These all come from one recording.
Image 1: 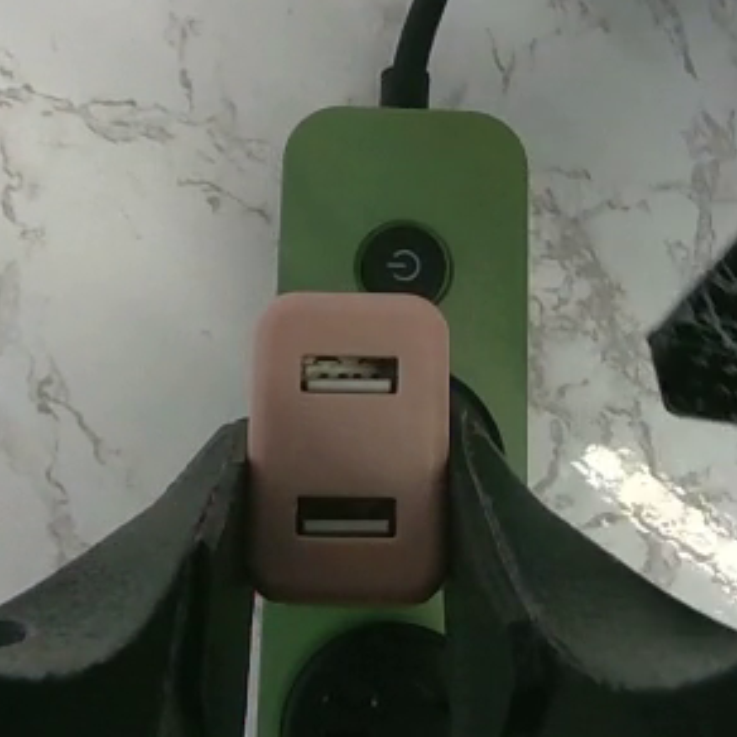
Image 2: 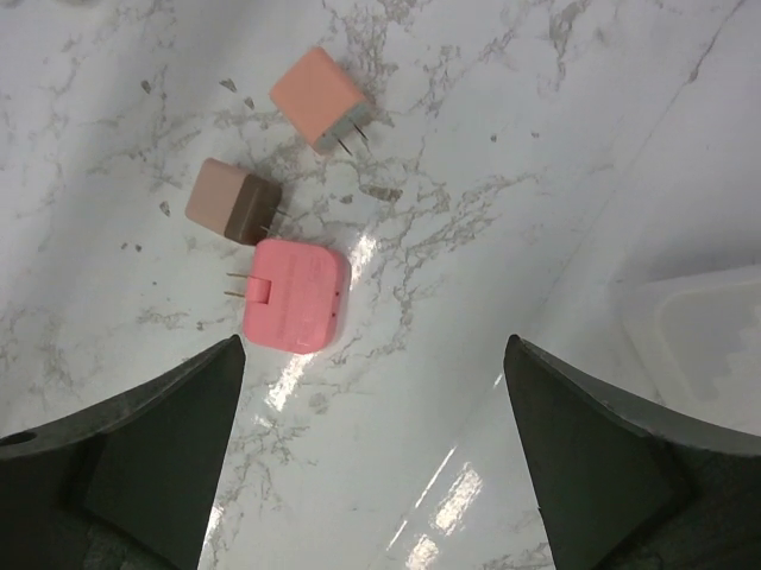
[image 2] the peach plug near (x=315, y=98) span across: 4.8 cm
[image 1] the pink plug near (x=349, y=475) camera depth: 12.3 cm
